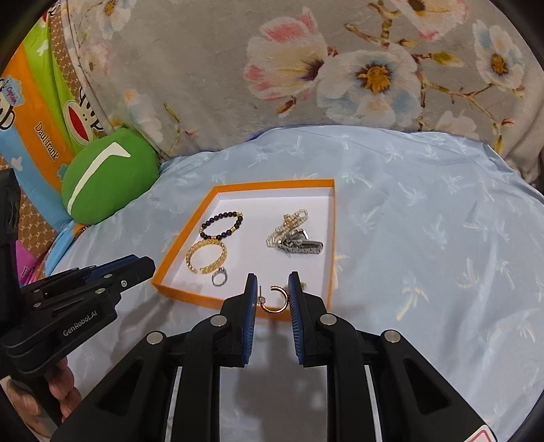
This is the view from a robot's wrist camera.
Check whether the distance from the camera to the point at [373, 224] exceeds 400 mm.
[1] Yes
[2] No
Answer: 2
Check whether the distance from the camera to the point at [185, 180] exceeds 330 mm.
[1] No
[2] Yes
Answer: 2
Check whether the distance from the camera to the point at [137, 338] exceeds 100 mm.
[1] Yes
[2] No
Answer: 1
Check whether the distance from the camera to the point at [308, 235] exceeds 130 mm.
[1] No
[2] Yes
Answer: 2
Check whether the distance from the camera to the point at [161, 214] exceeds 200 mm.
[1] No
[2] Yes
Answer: 2
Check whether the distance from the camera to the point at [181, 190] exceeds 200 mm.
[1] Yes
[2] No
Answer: 1
